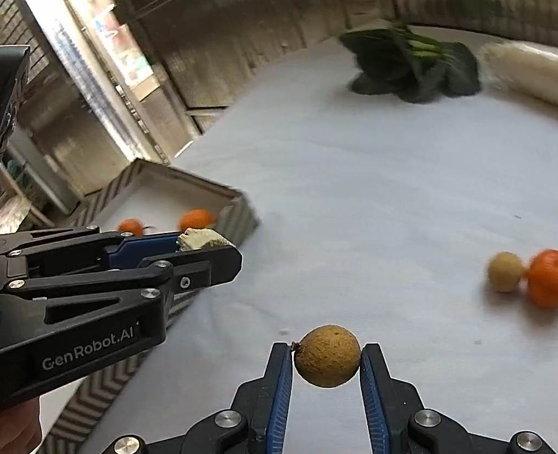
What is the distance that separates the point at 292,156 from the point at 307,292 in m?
0.159

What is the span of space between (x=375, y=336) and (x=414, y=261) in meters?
0.057

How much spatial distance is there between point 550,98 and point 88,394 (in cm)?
50.0

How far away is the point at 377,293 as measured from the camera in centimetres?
20.0

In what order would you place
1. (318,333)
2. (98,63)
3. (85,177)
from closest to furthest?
(318,333)
(98,63)
(85,177)

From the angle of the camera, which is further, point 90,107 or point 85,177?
point 85,177

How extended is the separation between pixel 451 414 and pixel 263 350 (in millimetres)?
119

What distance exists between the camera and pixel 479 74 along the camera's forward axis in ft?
1.031

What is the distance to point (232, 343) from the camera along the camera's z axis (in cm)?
21.5

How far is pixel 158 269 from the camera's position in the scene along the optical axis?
12.7 centimetres

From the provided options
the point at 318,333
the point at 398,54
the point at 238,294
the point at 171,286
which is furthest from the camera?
the point at 398,54

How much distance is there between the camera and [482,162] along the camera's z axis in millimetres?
239

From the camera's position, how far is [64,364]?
7.8cm

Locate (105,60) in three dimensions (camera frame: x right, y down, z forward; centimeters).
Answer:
(-98.1, -94.2, 154.0)

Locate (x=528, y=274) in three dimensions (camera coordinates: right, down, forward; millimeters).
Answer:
(137, 23, 148)

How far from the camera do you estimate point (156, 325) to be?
0.105 m

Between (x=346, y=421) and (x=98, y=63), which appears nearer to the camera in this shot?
(x=346, y=421)

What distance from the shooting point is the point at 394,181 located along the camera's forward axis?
0.259m

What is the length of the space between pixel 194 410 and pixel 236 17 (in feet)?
2.667

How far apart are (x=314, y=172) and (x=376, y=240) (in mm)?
102

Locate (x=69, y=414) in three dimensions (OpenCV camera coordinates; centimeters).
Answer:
(-16.3, 13.0, 18.7)

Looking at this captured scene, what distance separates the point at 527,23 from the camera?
0.340 meters

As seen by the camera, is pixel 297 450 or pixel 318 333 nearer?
pixel 318 333
